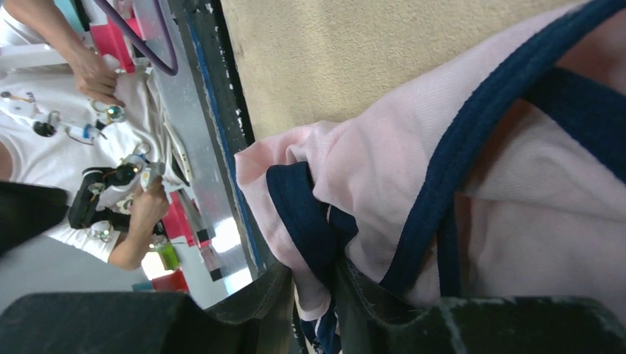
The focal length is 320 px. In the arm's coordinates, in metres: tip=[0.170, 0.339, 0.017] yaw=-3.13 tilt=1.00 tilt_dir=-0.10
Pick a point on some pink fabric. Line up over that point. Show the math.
Pink fabric: pixel (542, 198)
Where the gripper would land: (340, 246)
Gap right in the picture ≈ 0.066 m
Gap up in the picture ≈ 0.076 m
Picture right, in the arm's axes = (cos(yaw), sin(yaw)) = (cos(-3.13), sin(-3.13)) = (-1.000, -0.012)
Picture up, in the arm's axes = (-sin(yaw), cos(yaw)) = (0.012, -1.000)
Move = gap right * picture right + gap up * picture up = 0.066 * (-1.000, -0.012) + 0.076 * (0.012, -1.000) = (-0.065, -0.077) m
Goal = tip + move = (0.170, 0.339) + (-0.065, -0.077) = (0.105, 0.262) m
Distance to move = sqrt((-0.065)^2 + (-0.077)^2) = 0.101 m
Already lined up (within 0.02 m)? 0.101 >= 0.02, so no
